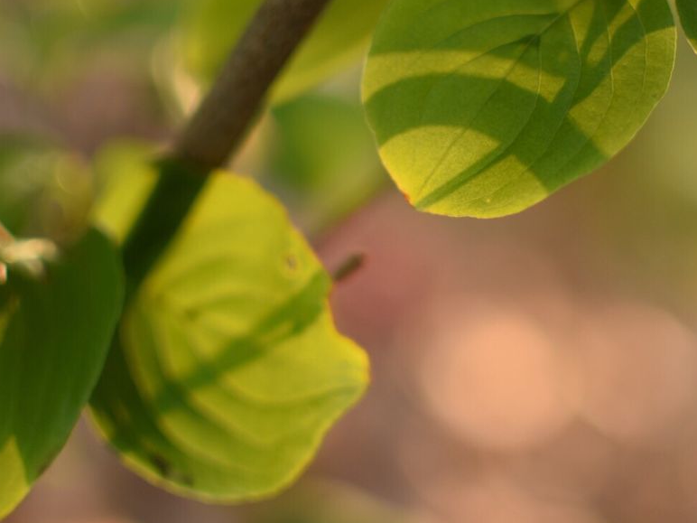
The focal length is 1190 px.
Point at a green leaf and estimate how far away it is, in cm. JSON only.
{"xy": [224, 344], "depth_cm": 22.3}
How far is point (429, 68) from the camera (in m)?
0.180
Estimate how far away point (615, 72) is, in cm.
17.7
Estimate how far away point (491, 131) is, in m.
0.177
